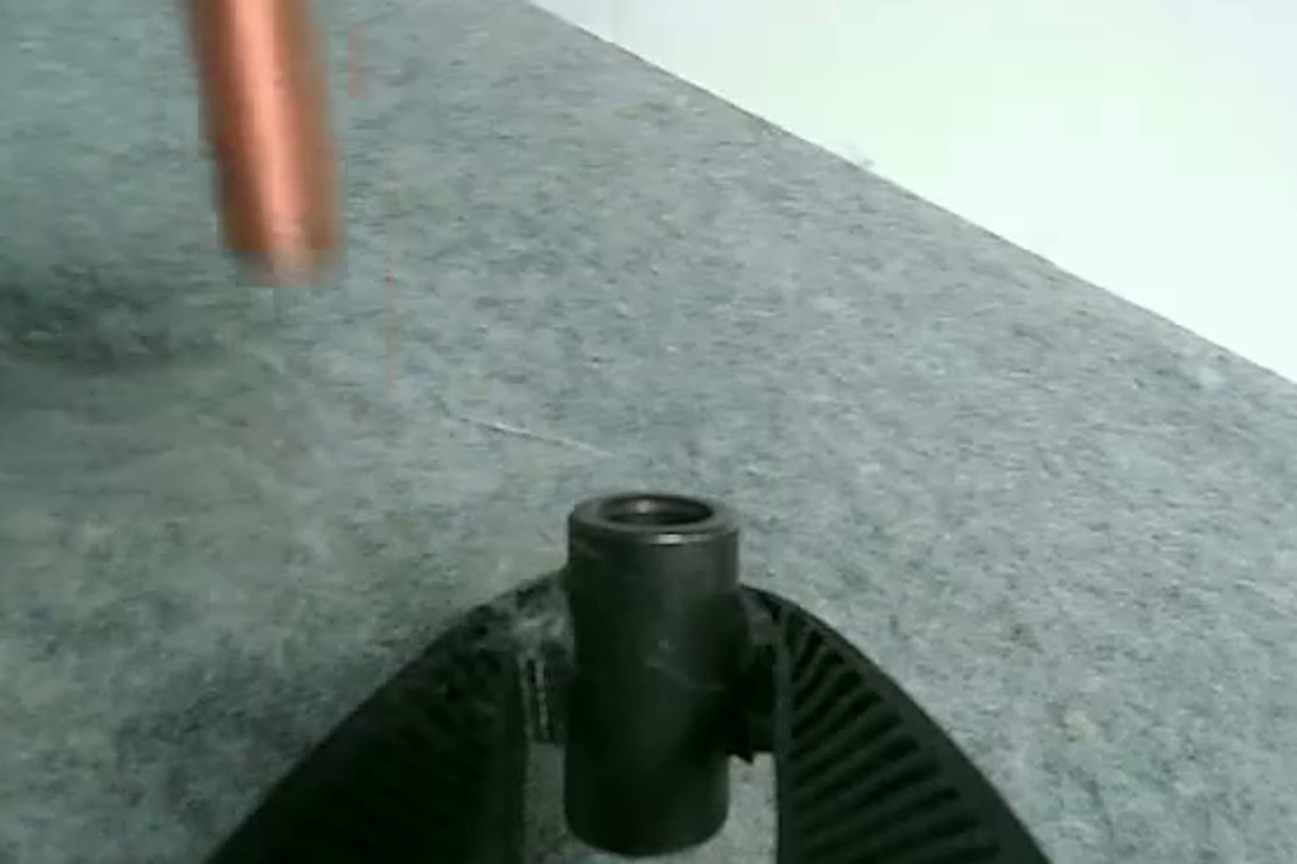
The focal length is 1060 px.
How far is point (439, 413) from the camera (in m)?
0.257
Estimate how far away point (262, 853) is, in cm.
8.0
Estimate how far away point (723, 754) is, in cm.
11.9
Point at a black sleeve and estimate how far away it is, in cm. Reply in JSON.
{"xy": [646, 709], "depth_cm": 11.2}
